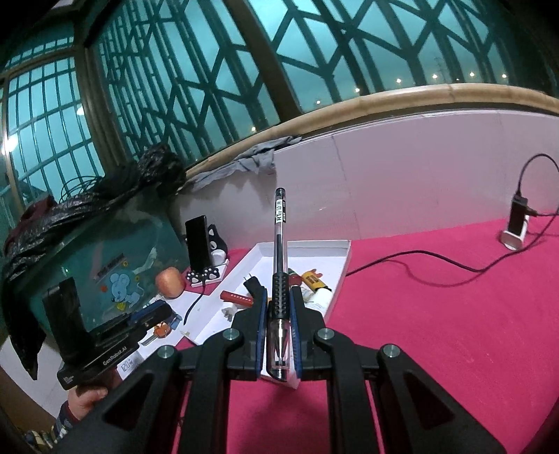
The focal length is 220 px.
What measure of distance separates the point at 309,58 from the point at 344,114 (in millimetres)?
303

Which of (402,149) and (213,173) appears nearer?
(402,149)

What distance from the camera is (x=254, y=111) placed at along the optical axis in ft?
2.06

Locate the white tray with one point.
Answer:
(344,258)

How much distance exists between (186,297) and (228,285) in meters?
0.16

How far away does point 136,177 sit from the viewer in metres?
0.50

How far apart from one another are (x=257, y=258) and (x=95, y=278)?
454mm

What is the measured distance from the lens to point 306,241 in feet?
1.59

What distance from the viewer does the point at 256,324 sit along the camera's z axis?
3.37 inches

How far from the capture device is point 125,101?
77.5 centimetres

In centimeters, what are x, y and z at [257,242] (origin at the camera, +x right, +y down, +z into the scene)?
(-5.8, 2.0, 62.0)

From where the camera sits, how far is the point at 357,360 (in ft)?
0.20

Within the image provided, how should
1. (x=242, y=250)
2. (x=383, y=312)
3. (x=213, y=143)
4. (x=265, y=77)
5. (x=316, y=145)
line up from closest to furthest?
1. (x=383, y=312)
2. (x=316, y=145)
3. (x=265, y=77)
4. (x=242, y=250)
5. (x=213, y=143)

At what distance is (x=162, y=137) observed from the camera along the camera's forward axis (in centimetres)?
82.4

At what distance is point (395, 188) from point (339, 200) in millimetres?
128

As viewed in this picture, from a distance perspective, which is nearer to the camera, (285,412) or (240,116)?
(285,412)

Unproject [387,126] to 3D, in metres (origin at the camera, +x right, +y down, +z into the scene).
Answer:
(0.209, -0.208, 0.334)

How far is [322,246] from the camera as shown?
468 mm
